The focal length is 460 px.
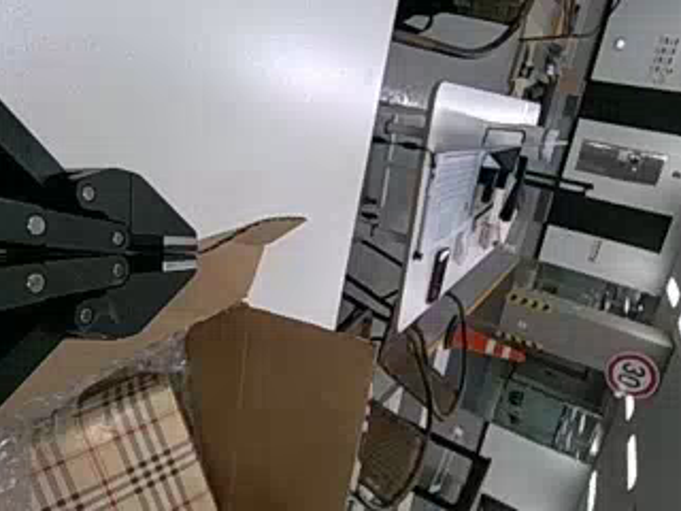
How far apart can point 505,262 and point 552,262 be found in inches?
101.42

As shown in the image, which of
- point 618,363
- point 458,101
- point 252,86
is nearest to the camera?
point 252,86

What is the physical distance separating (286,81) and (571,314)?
7.917 metres

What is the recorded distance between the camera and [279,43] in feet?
1.189

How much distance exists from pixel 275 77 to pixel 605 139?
9.671m

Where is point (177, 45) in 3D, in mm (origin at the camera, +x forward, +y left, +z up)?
(293, 100, 130)

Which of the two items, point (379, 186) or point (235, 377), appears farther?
point (379, 186)

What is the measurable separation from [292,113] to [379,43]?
0.148 meters

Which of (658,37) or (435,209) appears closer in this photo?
(435,209)

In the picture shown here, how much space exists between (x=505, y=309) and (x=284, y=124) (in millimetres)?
8019

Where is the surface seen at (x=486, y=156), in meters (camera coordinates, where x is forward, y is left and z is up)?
(1.300, -0.423, 0.288)

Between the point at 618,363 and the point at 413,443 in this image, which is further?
the point at 618,363

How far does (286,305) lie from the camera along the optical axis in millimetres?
476

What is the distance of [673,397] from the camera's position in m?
5.697

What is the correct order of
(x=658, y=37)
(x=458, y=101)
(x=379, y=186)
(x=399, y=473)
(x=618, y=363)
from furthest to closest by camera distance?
(x=658, y=37) > (x=618, y=363) > (x=379, y=186) > (x=399, y=473) > (x=458, y=101)

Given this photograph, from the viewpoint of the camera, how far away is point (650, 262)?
8260 mm

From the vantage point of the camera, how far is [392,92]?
7.599ft

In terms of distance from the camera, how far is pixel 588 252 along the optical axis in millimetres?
8813

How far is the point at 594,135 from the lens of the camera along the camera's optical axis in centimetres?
838.8

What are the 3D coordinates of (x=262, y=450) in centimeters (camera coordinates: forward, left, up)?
(26.9, 4.4, -11.2)

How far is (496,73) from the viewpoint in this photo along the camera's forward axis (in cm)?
373.5

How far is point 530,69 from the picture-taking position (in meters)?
4.299

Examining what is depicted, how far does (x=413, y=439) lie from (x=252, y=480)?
5.185ft
